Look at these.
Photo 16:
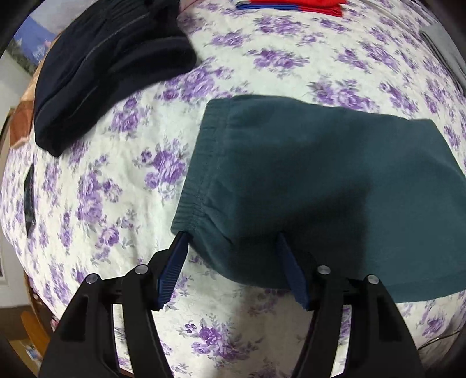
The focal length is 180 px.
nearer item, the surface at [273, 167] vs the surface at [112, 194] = surface at [273, 167]
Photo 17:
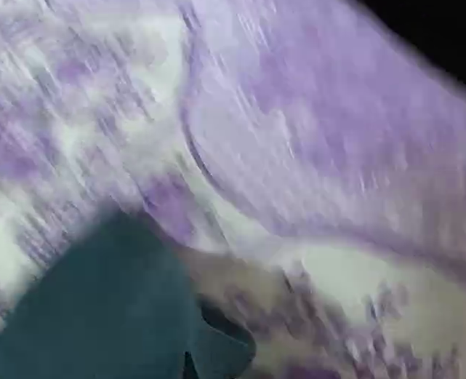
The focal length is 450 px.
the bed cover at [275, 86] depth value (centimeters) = 18.7
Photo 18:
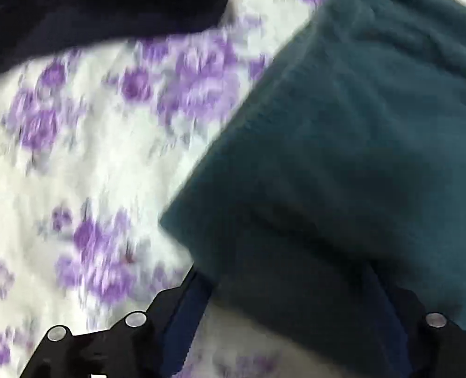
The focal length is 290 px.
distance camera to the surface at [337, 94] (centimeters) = 11.4
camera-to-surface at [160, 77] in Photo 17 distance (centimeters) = 20.3
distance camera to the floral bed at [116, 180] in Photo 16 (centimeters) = 14.4
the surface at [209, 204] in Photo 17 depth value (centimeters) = 17.1
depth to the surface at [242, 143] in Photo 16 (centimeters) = 11.8
